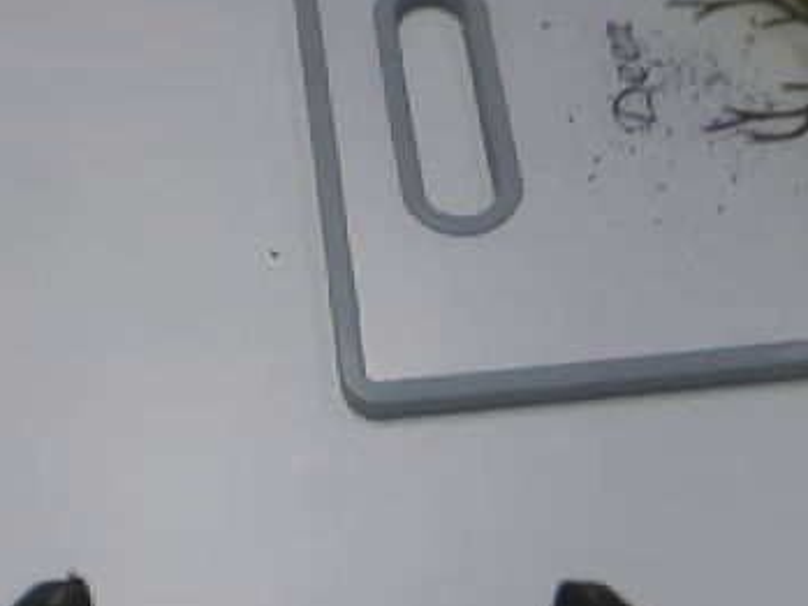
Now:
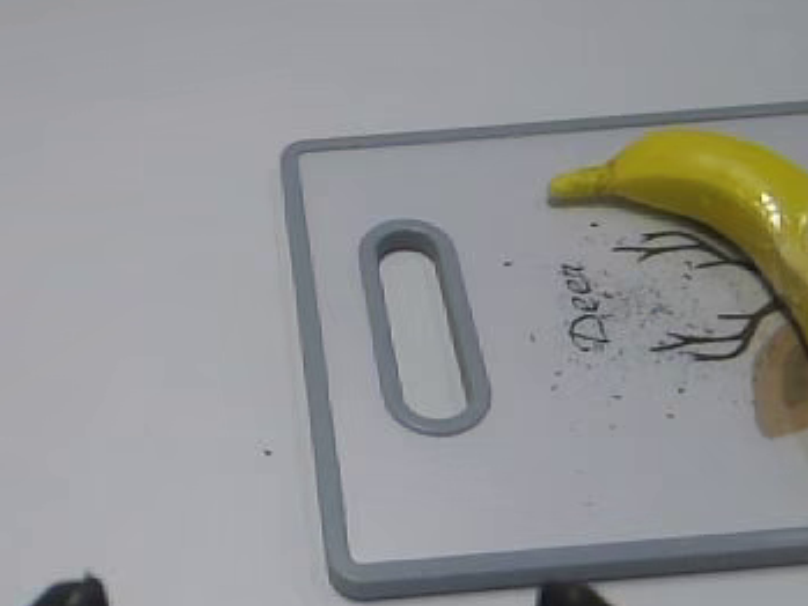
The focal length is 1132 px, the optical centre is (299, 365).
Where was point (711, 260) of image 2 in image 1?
[778, 16]
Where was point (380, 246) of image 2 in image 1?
[400, 3]
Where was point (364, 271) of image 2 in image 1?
[381, 35]
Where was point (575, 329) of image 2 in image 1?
[619, 105]
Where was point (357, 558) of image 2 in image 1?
[372, 375]
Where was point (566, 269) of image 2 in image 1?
[612, 30]
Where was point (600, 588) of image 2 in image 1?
[634, 403]
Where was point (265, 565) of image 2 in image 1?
[273, 381]
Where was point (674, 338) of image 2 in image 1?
[731, 114]
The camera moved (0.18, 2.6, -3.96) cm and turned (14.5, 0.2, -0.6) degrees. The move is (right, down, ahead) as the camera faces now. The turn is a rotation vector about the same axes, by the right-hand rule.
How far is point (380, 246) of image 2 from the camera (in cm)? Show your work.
Same point in image 1: (400, 3)
Lens distortion: small
Without the rotation = (400, 3) rotated by (-14.5, -0.2, 0.6) degrees = (394, 302)
Shift in y = 302 - 246 = 56 px
Pixels from centre = 302 - 365 = -63 px
Depth = (focal length * move down - pixels from centre * move ahead) / shift = (1132 * 2.6 - (-63) * (-3.96)) / 56 = (2943.2 - 249.48) / 56 = 2693.72 / 56 = 48.1 cm
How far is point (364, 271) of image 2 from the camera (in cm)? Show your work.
Same point in image 1: (381, 35)
Lens distortion: small
Without the rotation = (381, 35) rotated by (-14.5, -0.2, 0.6) degrees = (376, 331)
Shift in y = 331 - 271 = 60 px
Pixels from centre = 331 - 365 = -34 px
Depth = (focal length * move down - pixels from centre * move ahead) / shift = (1132 * 2.6 - (-34) * (-3.96)) / 60 = (2943.2 - 134.64) / 60 = 2808.56 / 60 = 46.8 cm
